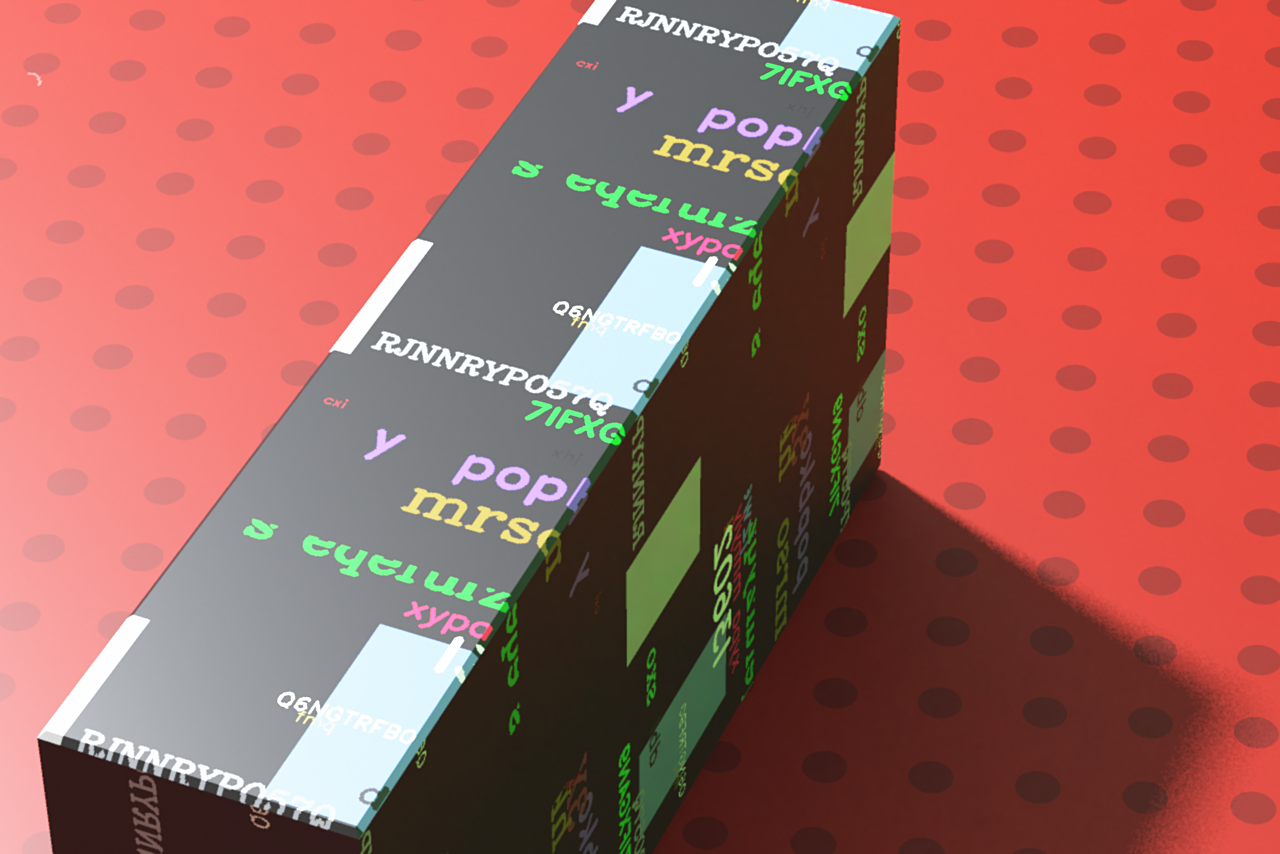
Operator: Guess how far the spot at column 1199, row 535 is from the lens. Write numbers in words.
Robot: sixty-three centimetres
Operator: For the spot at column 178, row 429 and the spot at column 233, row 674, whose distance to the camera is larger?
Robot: the spot at column 178, row 429
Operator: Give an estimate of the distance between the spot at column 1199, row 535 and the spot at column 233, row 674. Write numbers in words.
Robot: nineteen centimetres
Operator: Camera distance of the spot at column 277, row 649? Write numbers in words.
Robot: forty-nine centimetres
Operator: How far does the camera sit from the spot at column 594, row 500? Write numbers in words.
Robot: fifty-one centimetres
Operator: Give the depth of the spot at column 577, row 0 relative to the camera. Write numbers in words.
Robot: seventy-three centimetres
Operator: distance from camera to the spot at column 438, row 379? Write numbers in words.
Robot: fifty-three centimetres
